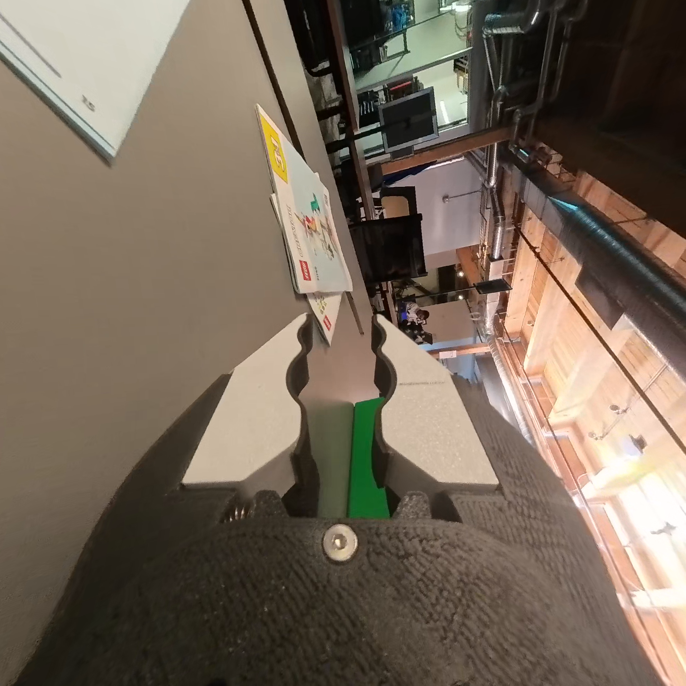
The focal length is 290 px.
(1) Compare the depth of point (79, 293) and point (229, 331). Which is farther?
Solution: point (229, 331)
(2) Compare the depth of point (498, 60) and point (98, 528). Which is farther?
Solution: point (498, 60)
(3) Compare the depth of point (436, 459) and point (328, 202). Which is farther?
Solution: point (328, 202)
(4) What's the 3D distance point (498, 60) to point (436, 459)?
Solution: 610.0 centimetres
(5) Point (681, 542) is how far from the camera?
Solution: 316.0 centimetres
(6) If I drew a straight line from point (79, 293) to point (681, 542), how long would it be?
Solution: 535.5 centimetres
(7) Find the real distance, not the image one, between point (328, 202) and point (98, 528).
Solution: 36.5 centimetres
